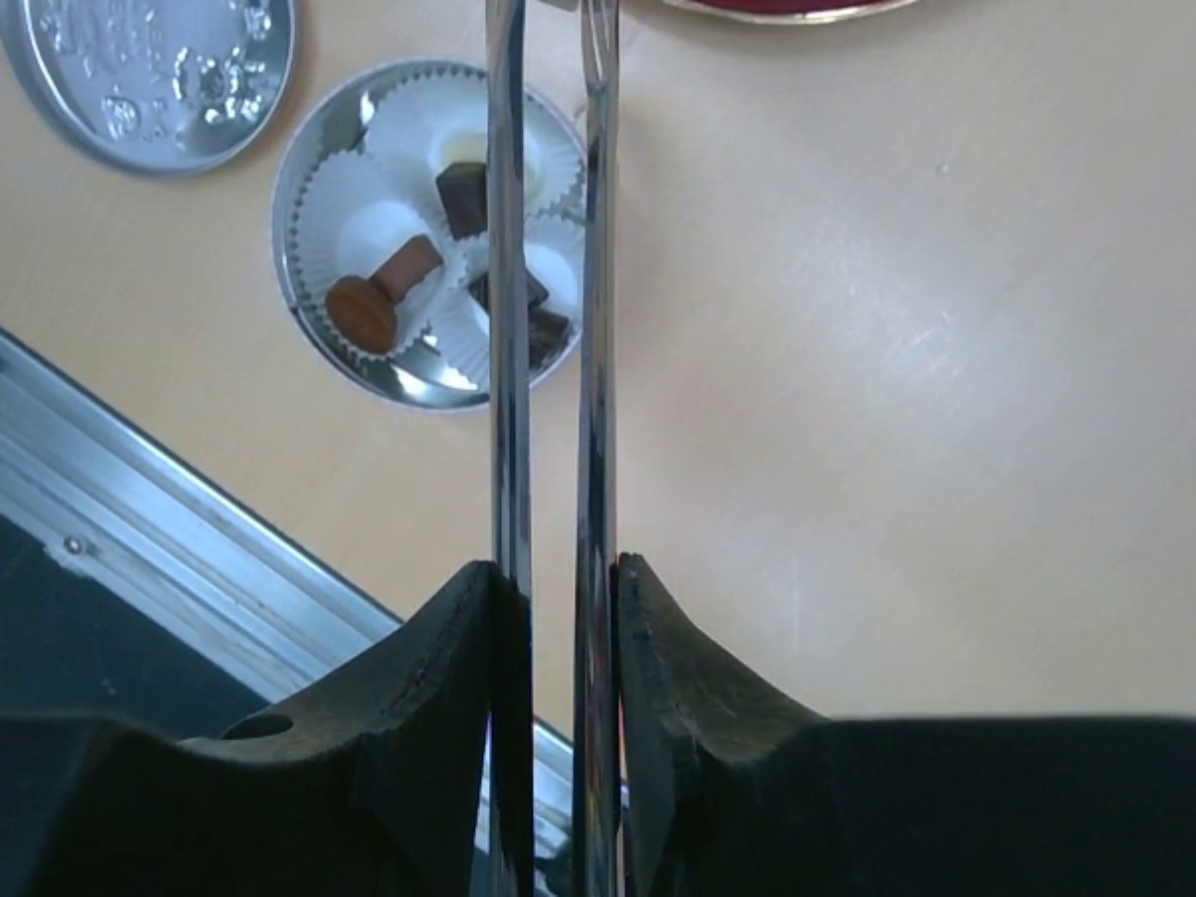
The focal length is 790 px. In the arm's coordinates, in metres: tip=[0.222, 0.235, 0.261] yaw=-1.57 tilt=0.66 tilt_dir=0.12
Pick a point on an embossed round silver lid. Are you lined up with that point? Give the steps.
Embossed round silver lid: pixel (164, 80)
Where the gripper would land if lowered vertically: (618, 404)
Gap right in the image ≈ -0.205 m
Gap up in the image ≈ 0.149 m
Image right, in the arm's axes = (cos(yaw), sin(yaw)) = (cos(-1.57), sin(-1.57)) = (0.001, -1.000)
Image up, in the arm's axes = (-sin(yaw), cos(yaw)) = (1.000, 0.001)
Move = gap right × image right + gap up × image up = -0.205 × (0.001, -1.000) + 0.149 × (1.000, 0.001) = (0.149, 0.205) m
Goal = tip + move = (0.222, 0.235) + (0.149, 0.205) = (0.371, 0.440) m
Distance to move = √(0.149² + 0.205²) = 0.253 m
Lined up (within 0.02 m)? 0.253 ≥ 0.02, so no
